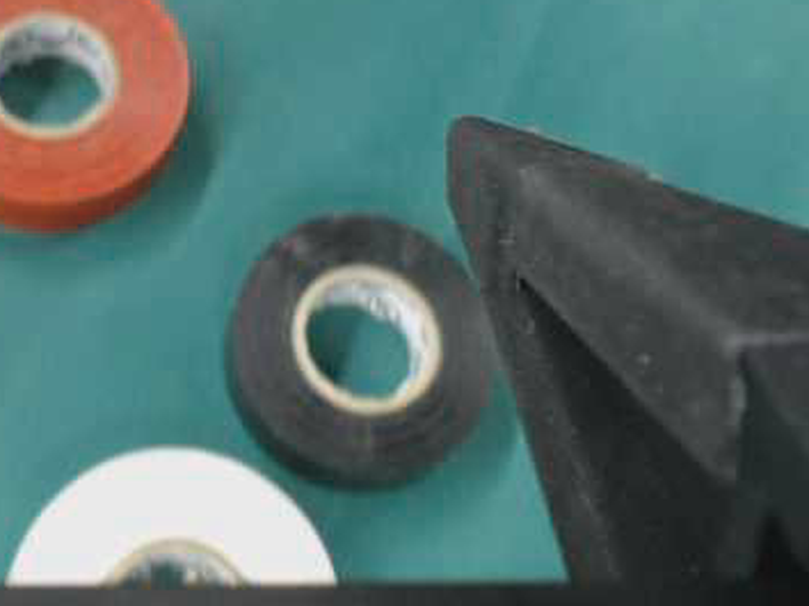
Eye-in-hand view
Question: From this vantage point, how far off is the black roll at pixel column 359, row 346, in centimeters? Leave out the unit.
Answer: 37.6

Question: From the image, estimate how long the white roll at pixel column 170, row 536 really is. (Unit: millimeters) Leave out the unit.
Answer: 60

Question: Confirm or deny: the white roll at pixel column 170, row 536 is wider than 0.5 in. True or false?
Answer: True

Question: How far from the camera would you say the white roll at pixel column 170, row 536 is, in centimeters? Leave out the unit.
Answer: 33.1

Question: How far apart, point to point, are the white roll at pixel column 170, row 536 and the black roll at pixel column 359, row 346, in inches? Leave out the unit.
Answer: 2.9

